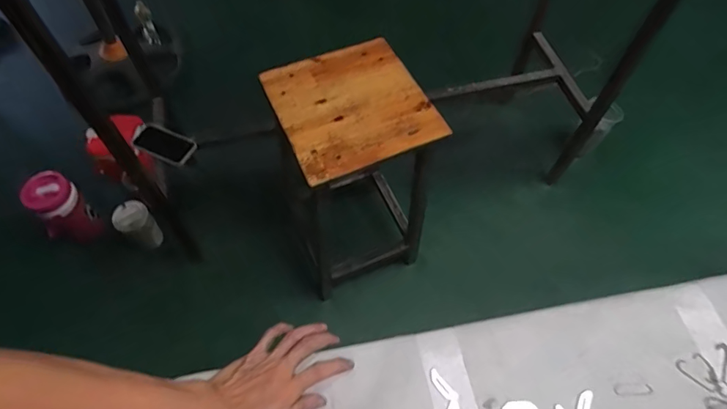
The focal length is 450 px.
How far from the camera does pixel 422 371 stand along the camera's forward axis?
19.19 inches

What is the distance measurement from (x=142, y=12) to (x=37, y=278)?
115.9 centimetres

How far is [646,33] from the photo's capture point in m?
1.034

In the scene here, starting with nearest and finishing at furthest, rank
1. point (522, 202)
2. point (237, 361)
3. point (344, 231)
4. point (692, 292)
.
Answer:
point (237, 361), point (692, 292), point (344, 231), point (522, 202)

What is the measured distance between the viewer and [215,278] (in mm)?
1478

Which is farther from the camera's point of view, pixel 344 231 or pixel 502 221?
pixel 502 221

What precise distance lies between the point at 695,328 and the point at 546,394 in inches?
7.75

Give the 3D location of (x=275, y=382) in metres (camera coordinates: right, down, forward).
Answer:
(-0.089, 0.180, 0.460)

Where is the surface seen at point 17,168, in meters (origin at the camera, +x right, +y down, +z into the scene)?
(-1.109, -0.114, 1.456)

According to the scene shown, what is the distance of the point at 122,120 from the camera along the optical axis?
4.478ft

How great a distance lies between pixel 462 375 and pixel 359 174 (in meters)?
0.939

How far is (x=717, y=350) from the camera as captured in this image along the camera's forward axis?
0.508m

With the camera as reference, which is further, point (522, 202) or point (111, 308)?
point (522, 202)

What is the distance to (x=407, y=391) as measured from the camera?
0.482m

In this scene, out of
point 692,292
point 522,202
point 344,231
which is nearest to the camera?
point 692,292

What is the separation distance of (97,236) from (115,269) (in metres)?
0.128

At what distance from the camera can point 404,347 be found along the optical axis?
500 millimetres

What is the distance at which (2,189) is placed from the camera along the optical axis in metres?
1.468

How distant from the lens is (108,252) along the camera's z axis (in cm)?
139.4

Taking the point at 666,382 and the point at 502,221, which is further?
the point at 502,221

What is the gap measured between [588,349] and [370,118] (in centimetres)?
56.1

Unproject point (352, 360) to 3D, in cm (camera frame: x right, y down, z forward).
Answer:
(-1.2, 17.1, 50.0)

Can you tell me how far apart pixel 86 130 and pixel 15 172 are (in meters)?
0.338
